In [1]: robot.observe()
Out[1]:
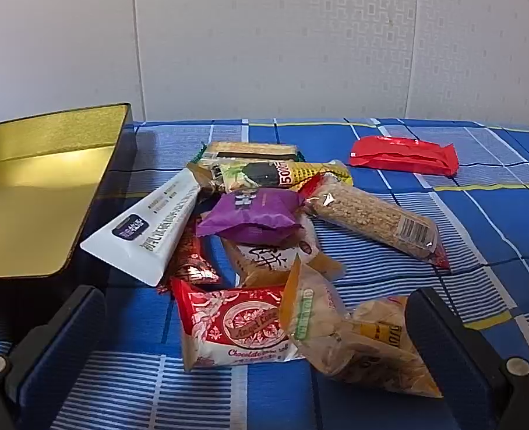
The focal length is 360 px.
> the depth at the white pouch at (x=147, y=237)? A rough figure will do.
8 inches
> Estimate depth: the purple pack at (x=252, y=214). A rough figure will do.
7 inches
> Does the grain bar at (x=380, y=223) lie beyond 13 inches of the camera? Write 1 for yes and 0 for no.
0
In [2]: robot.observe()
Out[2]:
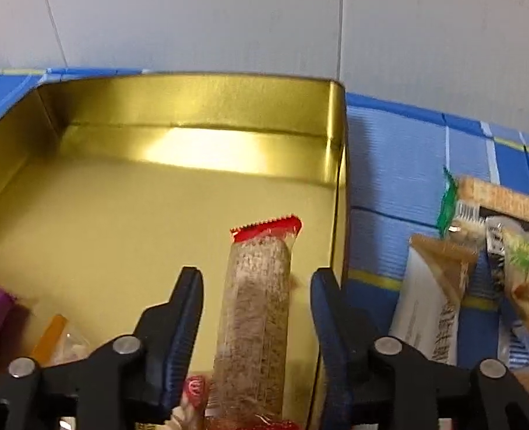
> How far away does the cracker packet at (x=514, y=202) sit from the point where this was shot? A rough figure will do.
7 inches
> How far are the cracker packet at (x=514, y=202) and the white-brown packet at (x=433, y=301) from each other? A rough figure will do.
4 inches
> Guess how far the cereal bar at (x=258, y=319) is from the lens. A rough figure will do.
5 inches
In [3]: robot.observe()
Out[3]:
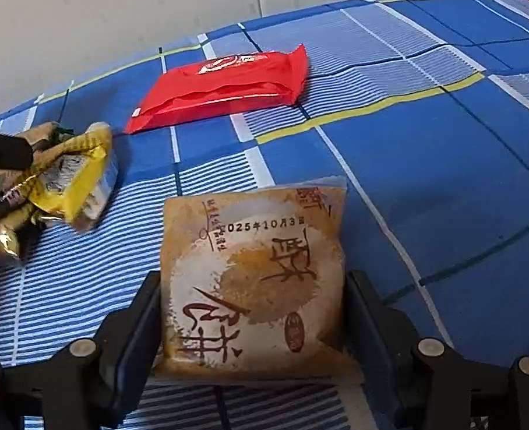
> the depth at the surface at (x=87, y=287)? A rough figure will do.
6 inches
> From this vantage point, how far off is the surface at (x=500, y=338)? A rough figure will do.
4 inches
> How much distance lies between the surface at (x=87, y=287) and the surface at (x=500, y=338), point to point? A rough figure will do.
7 inches
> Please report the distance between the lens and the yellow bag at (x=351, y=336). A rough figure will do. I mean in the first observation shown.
5 inches
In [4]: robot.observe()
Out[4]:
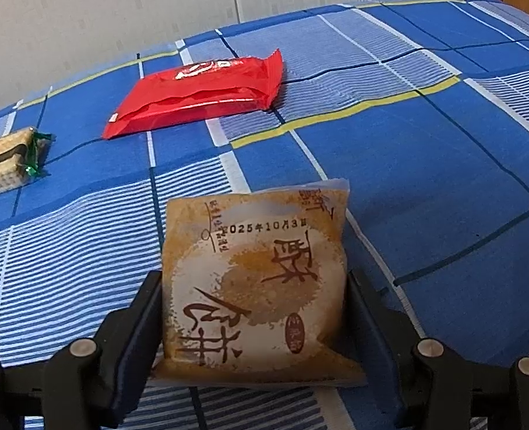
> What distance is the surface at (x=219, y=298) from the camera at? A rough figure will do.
4 inches
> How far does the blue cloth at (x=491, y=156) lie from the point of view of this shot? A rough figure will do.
6 inches
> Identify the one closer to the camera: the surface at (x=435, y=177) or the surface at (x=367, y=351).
the surface at (x=367, y=351)
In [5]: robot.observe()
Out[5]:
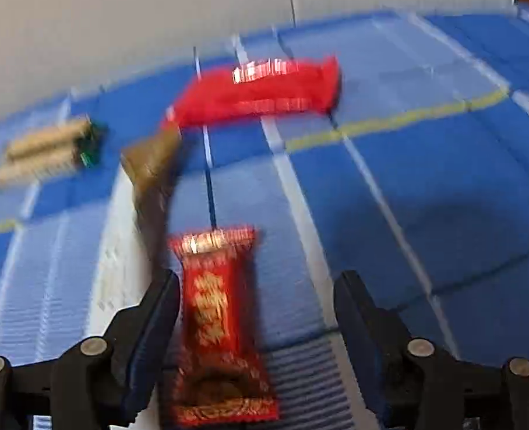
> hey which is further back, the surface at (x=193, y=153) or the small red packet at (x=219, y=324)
the surface at (x=193, y=153)
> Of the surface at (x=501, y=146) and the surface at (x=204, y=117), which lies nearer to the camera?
the surface at (x=501, y=146)
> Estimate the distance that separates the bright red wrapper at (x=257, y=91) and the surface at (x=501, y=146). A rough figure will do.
6 inches
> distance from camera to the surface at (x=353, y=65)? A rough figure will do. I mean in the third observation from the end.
9 inches
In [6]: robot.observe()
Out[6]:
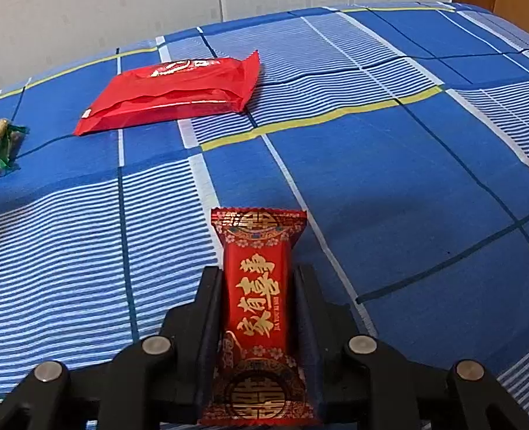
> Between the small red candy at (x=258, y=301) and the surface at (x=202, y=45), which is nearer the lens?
the small red candy at (x=258, y=301)
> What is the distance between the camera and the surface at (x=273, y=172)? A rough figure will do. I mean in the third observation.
7 inches
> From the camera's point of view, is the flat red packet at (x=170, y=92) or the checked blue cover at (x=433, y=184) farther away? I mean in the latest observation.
the flat red packet
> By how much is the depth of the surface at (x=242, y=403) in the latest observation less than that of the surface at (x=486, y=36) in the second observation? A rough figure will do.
6 inches
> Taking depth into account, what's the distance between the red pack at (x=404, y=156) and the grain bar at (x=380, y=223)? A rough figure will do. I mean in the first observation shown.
6 inches
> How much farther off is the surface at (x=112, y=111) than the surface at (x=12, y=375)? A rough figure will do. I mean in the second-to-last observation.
8 inches
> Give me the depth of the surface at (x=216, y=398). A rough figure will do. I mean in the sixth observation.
4 inches
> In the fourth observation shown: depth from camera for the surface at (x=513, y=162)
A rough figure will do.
6 inches
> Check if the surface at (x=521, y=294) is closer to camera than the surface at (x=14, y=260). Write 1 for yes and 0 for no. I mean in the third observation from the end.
1
